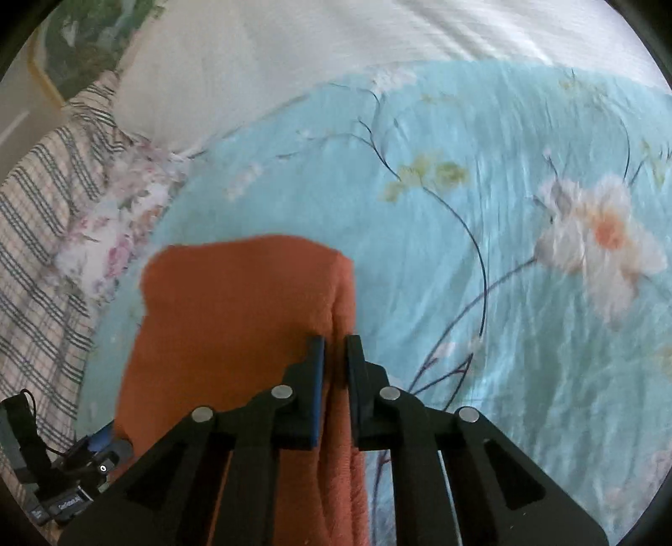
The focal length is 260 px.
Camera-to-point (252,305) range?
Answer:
15 centimeters
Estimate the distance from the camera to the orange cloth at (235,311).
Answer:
15 centimeters
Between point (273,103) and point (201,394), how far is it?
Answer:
42 centimeters
